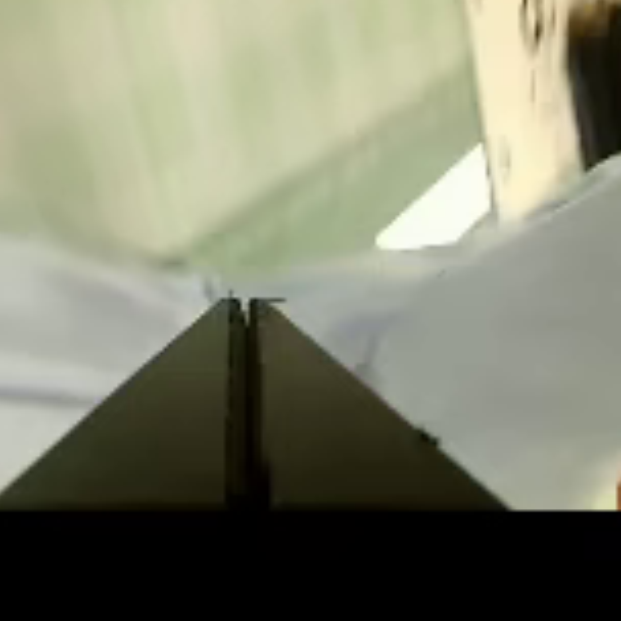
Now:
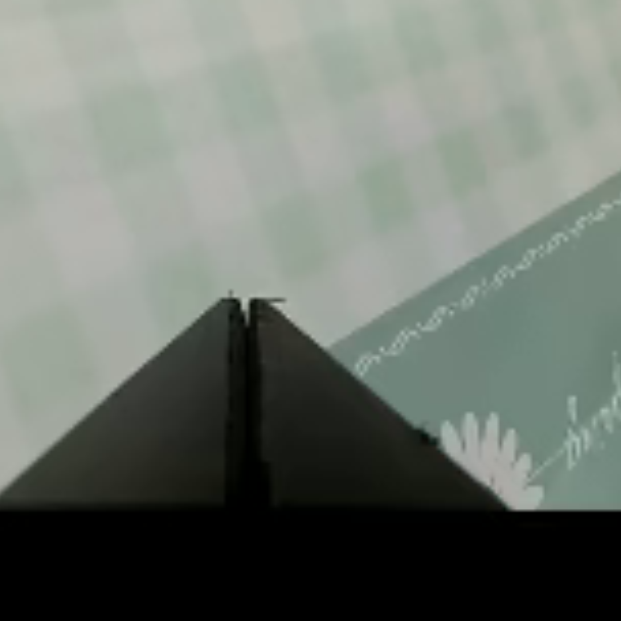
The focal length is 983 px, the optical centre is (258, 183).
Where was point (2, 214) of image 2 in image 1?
out of view
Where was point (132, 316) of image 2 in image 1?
out of view
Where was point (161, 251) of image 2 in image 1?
out of view
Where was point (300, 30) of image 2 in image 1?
out of view
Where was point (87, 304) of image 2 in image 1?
out of view
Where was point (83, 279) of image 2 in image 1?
out of view
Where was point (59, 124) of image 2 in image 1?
out of view
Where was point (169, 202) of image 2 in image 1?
out of view
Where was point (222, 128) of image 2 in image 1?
out of view
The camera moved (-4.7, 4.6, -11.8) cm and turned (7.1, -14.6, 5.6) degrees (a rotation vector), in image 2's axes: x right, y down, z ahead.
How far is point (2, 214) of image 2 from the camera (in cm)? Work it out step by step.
Match in image 1: out of view, so can't triangulate
Depth ≈ 40.8 cm
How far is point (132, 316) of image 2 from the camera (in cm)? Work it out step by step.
Match in image 1: out of view, so can't triangulate
Depth ≈ 43.8 cm
